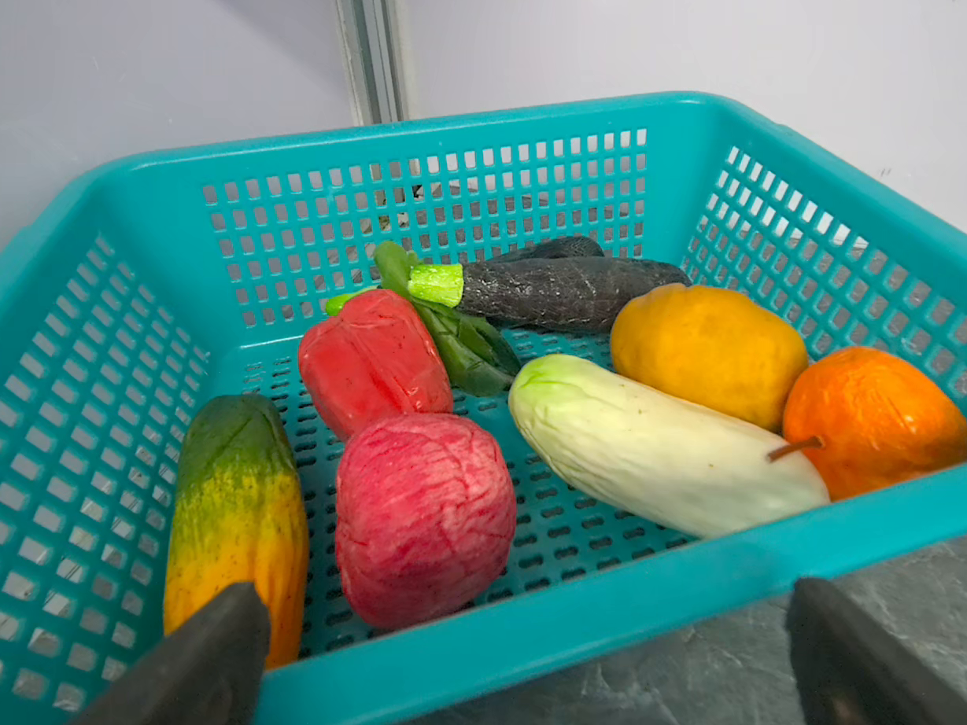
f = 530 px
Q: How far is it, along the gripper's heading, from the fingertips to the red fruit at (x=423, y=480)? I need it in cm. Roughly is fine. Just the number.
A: 7
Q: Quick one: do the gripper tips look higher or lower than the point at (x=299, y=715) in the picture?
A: higher
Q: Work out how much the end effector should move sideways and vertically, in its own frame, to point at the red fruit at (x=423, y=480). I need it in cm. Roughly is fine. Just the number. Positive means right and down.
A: [-3, 4]
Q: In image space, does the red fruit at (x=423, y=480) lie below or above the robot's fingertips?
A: above
